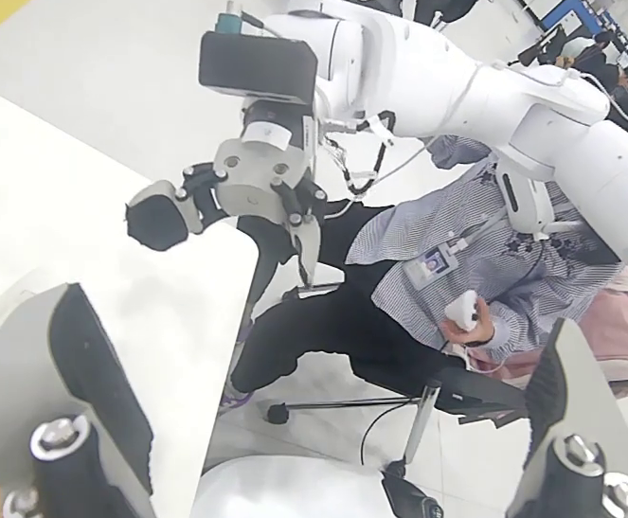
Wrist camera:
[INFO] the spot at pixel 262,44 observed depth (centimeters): 27.0
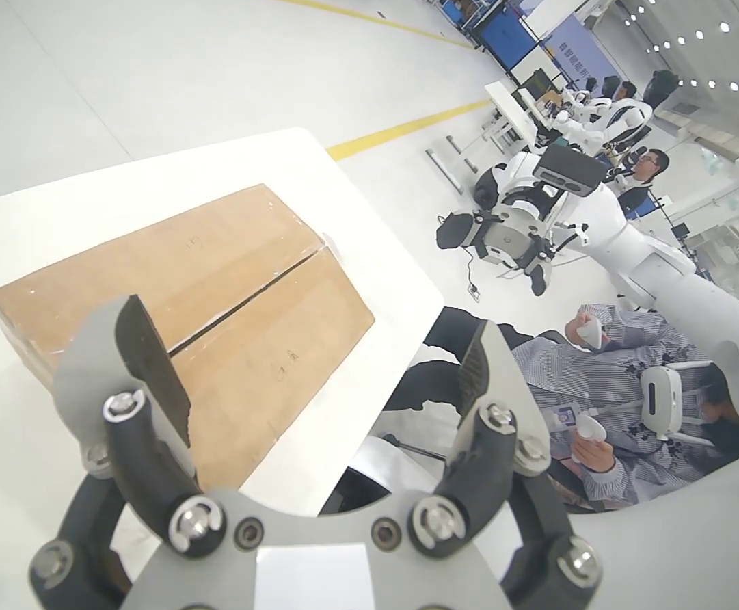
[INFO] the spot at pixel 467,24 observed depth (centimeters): 621.5
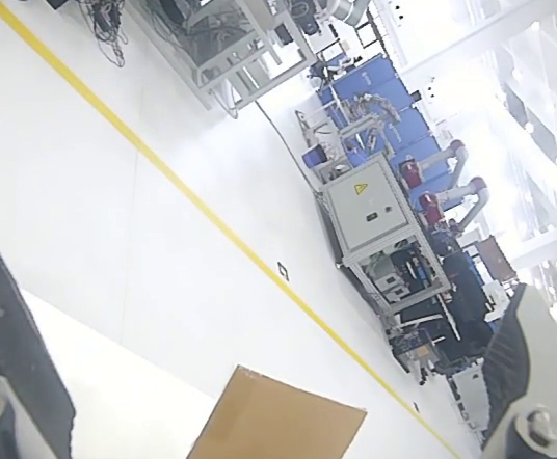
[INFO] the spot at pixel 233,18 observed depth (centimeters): 377.4
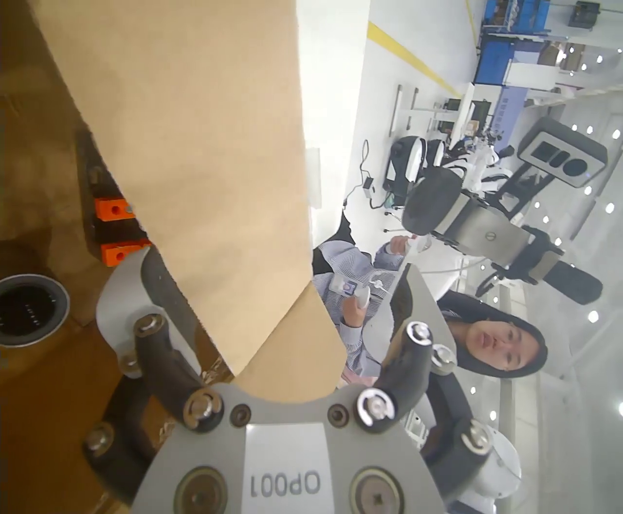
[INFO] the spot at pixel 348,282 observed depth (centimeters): 87.8
